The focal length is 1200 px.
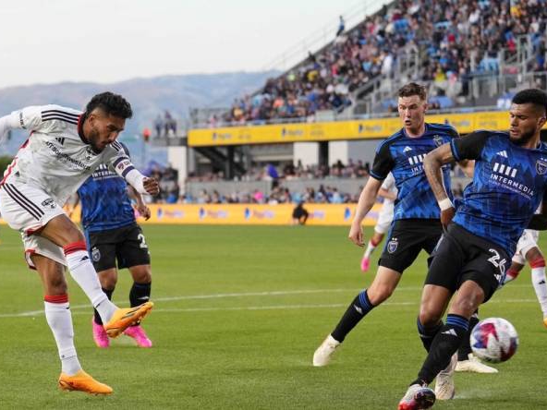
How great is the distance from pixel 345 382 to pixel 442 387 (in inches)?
44.3

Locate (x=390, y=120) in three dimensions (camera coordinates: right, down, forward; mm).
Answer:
(5334, -3858, 54726)

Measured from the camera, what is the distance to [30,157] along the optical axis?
373 inches

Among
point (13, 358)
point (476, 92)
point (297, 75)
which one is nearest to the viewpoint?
point (13, 358)

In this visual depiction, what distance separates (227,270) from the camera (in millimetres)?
24598

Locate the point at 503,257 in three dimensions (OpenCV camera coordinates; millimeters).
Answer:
(1612, 366, 8415)

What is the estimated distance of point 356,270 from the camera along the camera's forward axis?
2462 cm

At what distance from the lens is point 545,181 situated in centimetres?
853

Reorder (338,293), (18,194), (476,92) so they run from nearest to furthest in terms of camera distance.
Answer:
(18,194) < (338,293) < (476,92)

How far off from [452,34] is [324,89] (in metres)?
8.63

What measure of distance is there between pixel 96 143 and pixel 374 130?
46845 millimetres

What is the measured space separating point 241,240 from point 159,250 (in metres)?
5.70

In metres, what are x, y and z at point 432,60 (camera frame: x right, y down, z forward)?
(7.50, -6.81, 56.43)

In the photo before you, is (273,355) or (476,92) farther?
(476,92)

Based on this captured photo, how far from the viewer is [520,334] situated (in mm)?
13105

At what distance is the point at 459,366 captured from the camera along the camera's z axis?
10.5m

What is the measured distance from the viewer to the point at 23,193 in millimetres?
9314

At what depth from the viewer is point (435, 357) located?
8.07m

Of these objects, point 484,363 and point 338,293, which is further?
point 338,293

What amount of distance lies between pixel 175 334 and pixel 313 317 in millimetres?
2404

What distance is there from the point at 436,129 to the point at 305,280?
11.2 meters

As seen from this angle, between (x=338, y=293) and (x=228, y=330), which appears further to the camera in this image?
(x=338, y=293)

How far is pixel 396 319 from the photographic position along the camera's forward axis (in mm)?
14798
